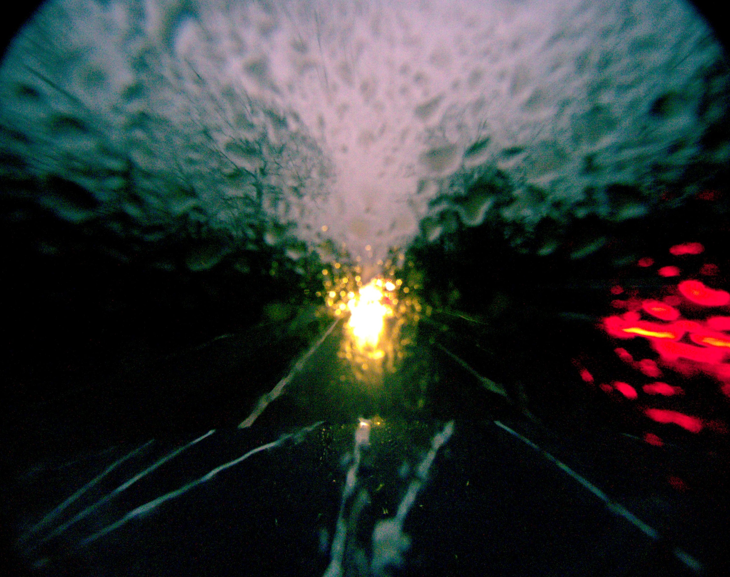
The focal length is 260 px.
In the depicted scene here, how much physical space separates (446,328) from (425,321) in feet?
8.84

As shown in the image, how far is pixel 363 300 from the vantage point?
28214 mm

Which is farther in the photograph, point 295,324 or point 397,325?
point 295,324

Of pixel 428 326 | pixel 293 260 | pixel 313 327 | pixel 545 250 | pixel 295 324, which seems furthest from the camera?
pixel 293 260

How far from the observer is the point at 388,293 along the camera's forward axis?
169ft

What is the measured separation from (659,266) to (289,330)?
15954mm

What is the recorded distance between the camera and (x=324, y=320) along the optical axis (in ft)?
46.9

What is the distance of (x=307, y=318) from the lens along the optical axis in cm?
1587

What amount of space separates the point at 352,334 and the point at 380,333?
1.06m

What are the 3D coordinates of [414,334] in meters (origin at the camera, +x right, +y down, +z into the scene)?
(1.78, 1.59, 9.49)

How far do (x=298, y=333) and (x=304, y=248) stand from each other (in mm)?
38286

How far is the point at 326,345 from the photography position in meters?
7.75

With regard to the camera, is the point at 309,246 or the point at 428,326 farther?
the point at 309,246

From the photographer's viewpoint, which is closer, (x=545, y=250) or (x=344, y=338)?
(x=344, y=338)

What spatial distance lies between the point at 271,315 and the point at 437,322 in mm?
13336

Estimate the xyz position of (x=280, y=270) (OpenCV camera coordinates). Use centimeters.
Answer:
(-1381, -328, 4105)

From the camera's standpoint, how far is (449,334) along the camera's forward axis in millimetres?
9274

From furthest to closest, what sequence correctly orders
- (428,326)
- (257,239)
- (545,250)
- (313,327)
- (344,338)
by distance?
(257,239) → (545,250) → (313,327) → (428,326) → (344,338)

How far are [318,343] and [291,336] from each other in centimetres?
207

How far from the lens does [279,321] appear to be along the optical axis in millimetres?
14947

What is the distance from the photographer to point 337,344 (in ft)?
25.7

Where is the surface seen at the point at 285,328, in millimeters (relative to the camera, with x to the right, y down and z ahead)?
(-3766, 1737, 11947)

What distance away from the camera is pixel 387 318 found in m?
14.4
